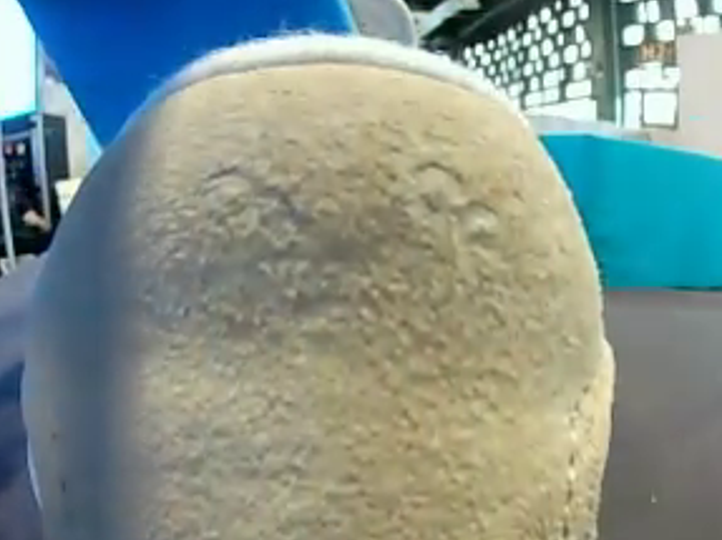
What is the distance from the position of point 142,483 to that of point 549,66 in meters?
7.090

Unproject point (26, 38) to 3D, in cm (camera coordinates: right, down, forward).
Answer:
(-125.0, -97.3, 162.0)

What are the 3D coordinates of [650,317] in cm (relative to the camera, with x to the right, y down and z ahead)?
(22.5, 2.8, 36.8)

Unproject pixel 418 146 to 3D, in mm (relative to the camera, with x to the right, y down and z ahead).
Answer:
(6, -13, 53)

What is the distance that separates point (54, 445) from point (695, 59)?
6.115 meters

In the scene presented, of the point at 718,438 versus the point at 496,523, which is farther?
the point at 718,438

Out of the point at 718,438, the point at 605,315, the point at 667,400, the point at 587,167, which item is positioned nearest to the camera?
the point at 718,438

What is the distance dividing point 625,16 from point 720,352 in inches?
251.38

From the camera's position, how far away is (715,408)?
0.729ft

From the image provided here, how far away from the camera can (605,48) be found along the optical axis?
5445mm

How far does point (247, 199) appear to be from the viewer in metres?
0.051

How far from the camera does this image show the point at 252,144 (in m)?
0.051

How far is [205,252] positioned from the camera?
0.050 m

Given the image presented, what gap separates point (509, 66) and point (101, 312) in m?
7.467

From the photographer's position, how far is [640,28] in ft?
16.310

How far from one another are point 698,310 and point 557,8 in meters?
6.867

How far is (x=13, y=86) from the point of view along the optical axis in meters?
1.645

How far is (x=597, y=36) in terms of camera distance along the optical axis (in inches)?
216.01

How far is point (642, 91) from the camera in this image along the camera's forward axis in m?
5.113

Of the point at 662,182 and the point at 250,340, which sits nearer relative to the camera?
the point at 250,340

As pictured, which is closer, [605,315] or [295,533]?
[295,533]

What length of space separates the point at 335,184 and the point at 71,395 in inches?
1.43

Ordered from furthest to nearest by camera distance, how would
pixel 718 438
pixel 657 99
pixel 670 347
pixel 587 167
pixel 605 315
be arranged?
pixel 657 99 → pixel 587 167 → pixel 605 315 → pixel 670 347 → pixel 718 438
